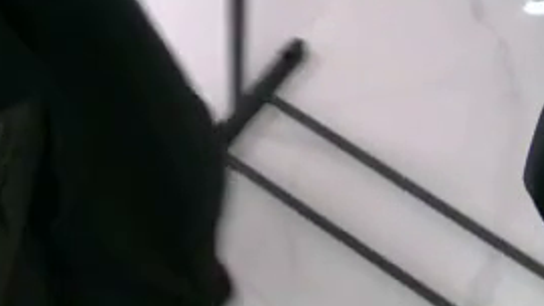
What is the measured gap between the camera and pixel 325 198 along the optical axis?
3.634 ft

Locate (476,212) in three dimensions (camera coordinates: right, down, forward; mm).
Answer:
(339, 99, 1111)

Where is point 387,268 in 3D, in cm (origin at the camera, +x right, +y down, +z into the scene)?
(18.3, 18.5, 106.1)

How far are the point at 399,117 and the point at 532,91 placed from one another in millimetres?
257

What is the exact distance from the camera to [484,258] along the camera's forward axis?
1.077m

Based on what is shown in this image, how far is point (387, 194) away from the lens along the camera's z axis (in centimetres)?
111.6

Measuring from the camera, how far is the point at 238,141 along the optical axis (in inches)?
44.95

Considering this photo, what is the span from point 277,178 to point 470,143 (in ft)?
1.142

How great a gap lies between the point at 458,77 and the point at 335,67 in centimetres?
22.7

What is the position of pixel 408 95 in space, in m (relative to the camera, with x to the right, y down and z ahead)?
(0.244, -0.104, 1.202)

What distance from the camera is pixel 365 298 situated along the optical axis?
1.040m

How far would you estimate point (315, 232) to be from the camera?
42.51 inches

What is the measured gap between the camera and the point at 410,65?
123.1cm

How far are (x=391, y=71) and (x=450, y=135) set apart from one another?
0.529 ft

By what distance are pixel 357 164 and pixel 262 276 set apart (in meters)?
0.256

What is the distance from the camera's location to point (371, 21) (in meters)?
1.271

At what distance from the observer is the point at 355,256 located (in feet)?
3.499
